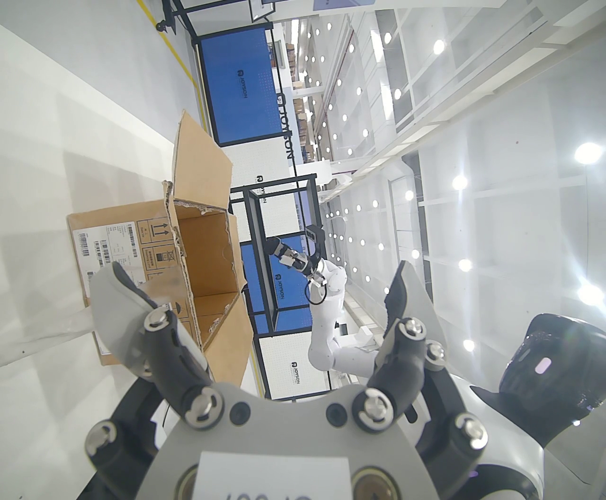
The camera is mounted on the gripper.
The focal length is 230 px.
The point at (278, 103) is at a depth of 3.05 m.
Between the point at (345, 152) and the point at (230, 343), the one lying at greater depth is the point at (345, 152).
Judging by eye, the point at (433, 182) is 4.29 m from the camera.
The camera sees the point at (169, 88) at a depth of 2.15 m.
The estimated depth of the point at (223, 299) from the camera is 0.60 m.
Looking through the camera, the point at (281, 204) is about 3.22 m away.
